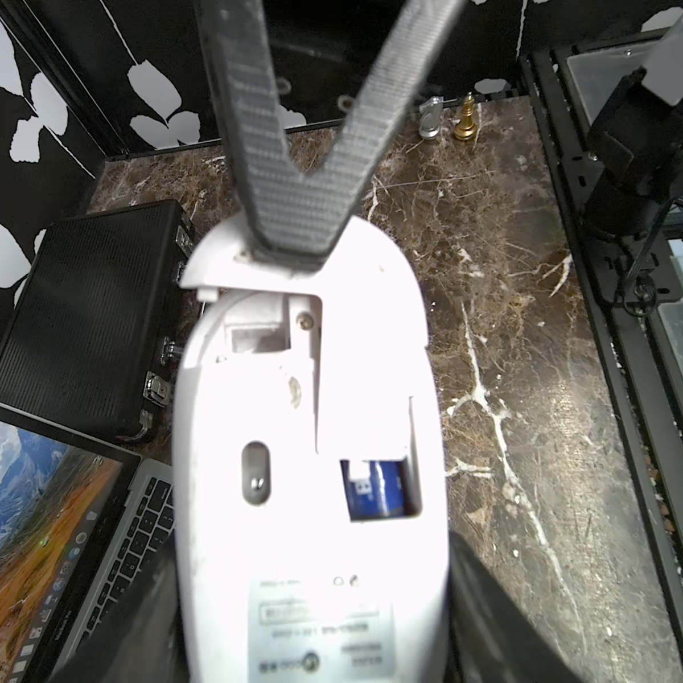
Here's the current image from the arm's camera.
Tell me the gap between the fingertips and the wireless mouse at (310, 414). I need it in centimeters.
The wireless mouse at (310, 414) is located 4 centimeters from the end effector's fingertips.

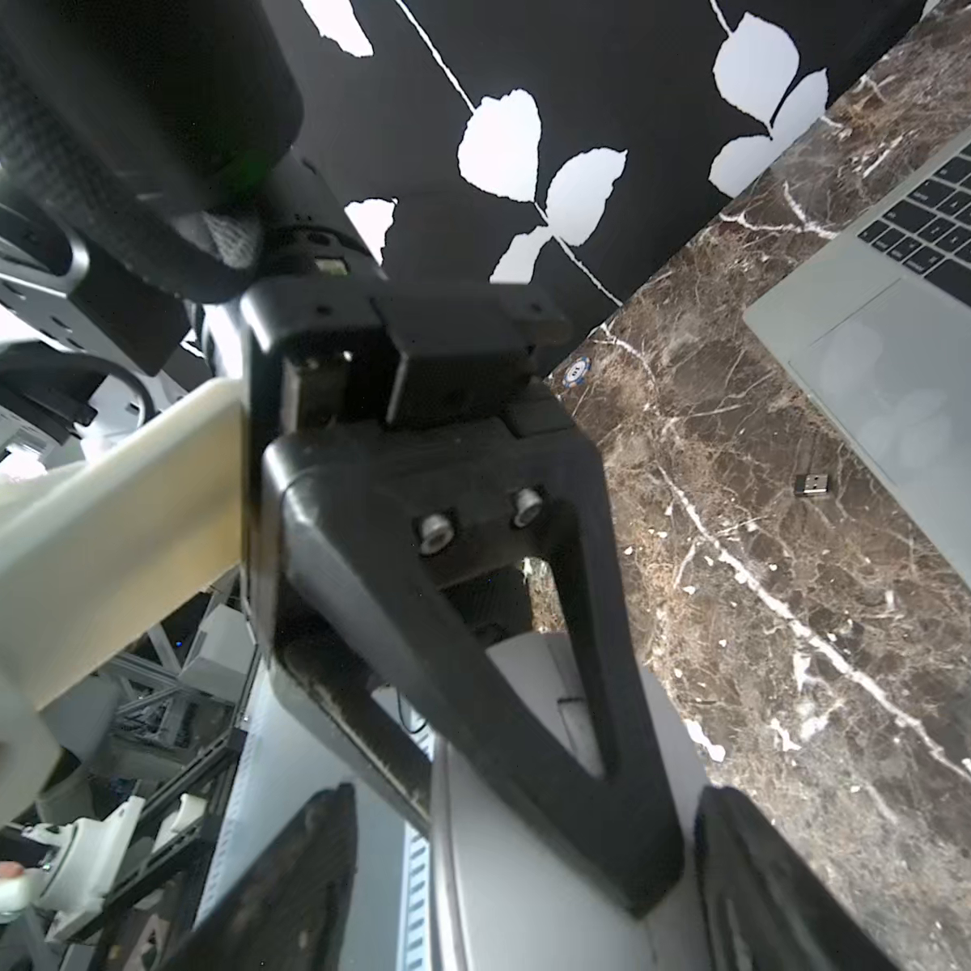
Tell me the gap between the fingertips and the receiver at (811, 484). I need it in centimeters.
The receiver at (811, 484) is located 31 centimeters from the end effector's fingertips.

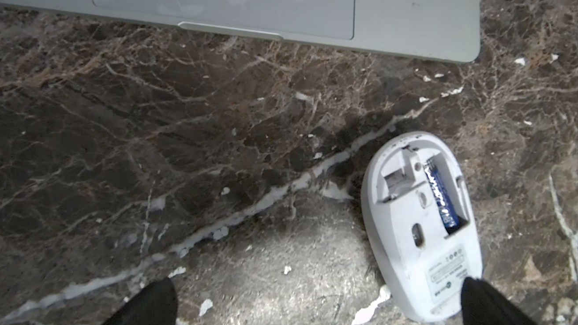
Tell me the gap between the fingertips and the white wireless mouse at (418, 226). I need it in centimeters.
The white wireless mouse at (418, 226) is located 8 centimeters from the end effector's fingertips.

